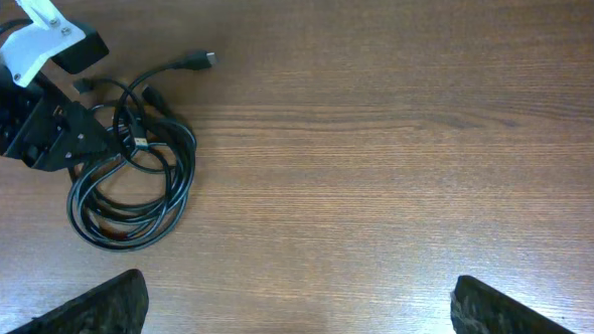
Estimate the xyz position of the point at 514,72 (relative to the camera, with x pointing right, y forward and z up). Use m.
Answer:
(0.234, 0.344, 0.101)

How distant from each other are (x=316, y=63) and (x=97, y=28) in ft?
0.946

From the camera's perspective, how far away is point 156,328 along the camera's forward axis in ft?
1.172

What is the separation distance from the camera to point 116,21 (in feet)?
1.372

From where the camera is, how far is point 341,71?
370 mm

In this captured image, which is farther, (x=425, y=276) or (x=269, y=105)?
(x=269, y=105)

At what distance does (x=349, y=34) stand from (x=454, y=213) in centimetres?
22.9

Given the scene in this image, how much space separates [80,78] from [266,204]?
280mm

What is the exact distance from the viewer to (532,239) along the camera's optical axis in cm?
31.9

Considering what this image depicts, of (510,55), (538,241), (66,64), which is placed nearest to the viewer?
(66,64)

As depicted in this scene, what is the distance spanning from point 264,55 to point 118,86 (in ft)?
0.607

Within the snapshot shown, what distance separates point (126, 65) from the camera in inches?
16.02

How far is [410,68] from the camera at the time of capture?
360mm

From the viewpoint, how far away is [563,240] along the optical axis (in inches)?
12.41

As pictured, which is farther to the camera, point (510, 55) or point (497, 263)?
point (510, 55)

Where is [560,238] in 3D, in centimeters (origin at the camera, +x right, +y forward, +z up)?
(26.1, 31.6, -7.1)

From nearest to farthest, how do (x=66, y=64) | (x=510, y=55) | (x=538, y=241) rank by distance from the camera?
(x=66, y=64), (x=538, y=241), (x=510, y=55)

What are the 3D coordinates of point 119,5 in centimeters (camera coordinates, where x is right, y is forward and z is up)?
(-22.8, 42.1, 20.7)

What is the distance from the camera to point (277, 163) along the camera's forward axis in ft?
1.198

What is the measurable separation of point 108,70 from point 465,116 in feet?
1.397

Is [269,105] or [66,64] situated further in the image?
[269,105]

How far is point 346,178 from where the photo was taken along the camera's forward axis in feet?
1.156

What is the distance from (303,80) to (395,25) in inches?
4.78
